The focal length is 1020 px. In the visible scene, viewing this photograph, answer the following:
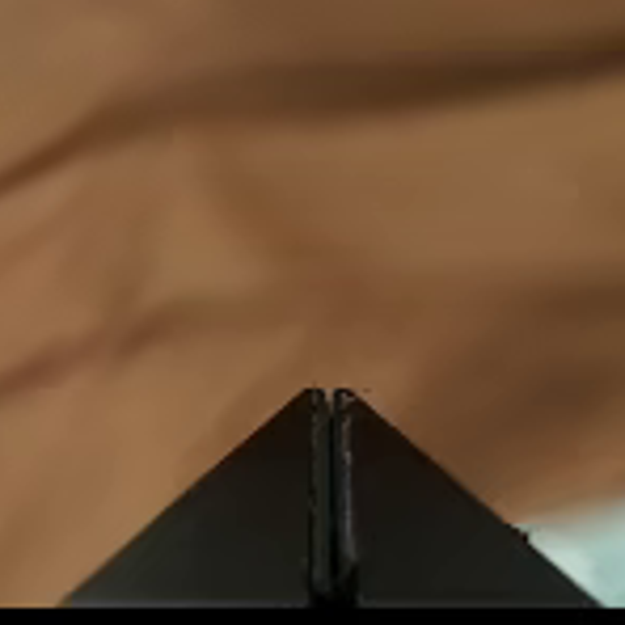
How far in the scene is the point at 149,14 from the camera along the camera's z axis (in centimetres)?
25.3

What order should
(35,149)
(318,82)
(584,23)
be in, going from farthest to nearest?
(584,23) → (318,82) → (35,149)

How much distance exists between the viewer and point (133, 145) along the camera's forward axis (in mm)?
256

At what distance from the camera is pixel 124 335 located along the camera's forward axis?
26.2cm

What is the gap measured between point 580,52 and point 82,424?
214mm

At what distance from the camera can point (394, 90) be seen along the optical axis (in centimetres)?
30.5

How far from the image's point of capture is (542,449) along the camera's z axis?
36.9 centimetres

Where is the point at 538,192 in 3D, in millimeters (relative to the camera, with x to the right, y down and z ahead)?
(78, -42, 349)

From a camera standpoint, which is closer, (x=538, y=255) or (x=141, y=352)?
(x=141, y=352)

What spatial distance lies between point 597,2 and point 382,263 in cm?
13.0

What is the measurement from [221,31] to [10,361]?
101mm

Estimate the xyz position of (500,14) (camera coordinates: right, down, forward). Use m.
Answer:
(0.061, -0.097, 0.326)

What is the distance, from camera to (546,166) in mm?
349

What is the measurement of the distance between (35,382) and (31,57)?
0.255ft

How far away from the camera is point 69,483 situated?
0.257 metres

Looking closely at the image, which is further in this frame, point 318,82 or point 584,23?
point 584,23

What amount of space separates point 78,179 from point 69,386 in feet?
0.168

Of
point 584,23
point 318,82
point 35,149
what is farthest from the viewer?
point 584,23

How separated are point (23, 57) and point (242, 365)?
3.97 inches

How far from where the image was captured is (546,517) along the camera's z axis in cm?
37.6

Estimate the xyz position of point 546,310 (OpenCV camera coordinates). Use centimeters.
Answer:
(8.3, -0.1, 35.9)

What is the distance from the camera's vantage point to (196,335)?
275 mm

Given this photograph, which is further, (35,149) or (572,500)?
(572,500)
